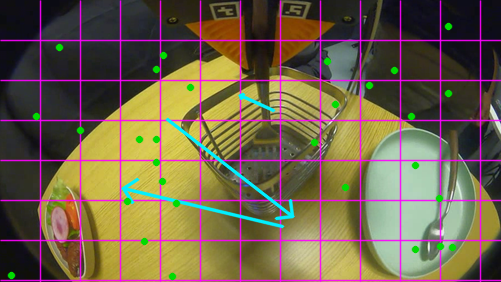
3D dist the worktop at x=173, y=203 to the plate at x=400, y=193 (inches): 10
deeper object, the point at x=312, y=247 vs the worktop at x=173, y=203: worktop at x=173, y=203
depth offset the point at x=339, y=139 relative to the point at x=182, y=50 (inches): -13
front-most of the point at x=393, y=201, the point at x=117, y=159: point at x=393, y=201
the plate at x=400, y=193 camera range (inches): 6
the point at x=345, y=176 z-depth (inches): 7
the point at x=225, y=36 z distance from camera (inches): 3
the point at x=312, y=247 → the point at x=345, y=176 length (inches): 4
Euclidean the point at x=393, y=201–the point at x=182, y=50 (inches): 28
